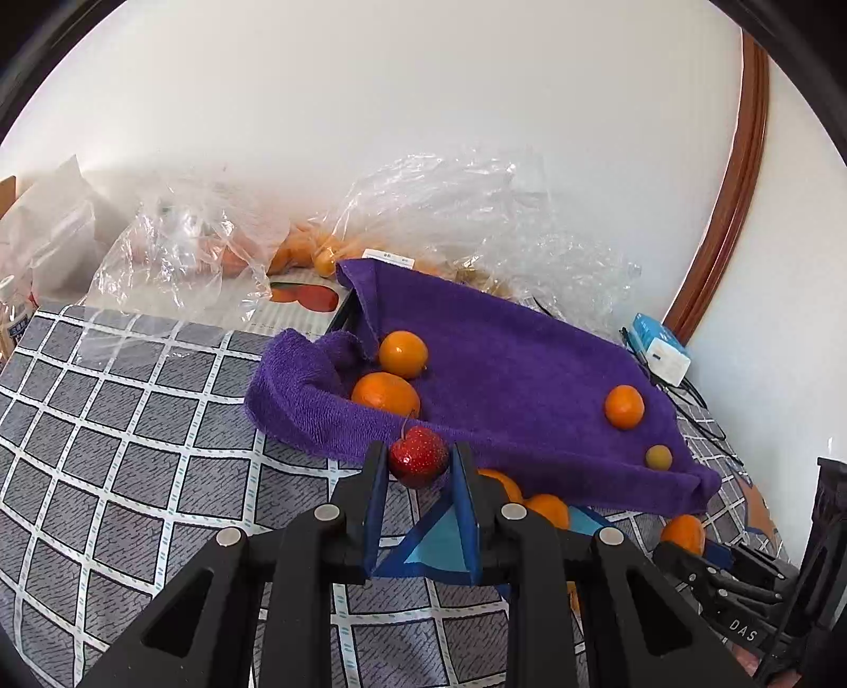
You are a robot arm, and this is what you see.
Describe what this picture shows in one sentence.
A black gripper holds a red strawberry-like fruit above a table with a grid-patterned cloth, where orange fruits lie on and around a purple towel and clear plastic bags sit at the back.
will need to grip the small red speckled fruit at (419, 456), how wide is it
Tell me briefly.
Edge to edge, the small red speckled fruit at (419, 456) spans 22 mm.
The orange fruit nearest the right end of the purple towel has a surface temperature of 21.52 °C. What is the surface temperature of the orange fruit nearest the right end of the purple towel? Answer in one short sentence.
Its surface temperature is 21.52 °C.
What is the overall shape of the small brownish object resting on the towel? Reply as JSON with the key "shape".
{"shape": "round"}
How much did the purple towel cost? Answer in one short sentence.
The photo doesn't show what the towel cost, so I can't tell.
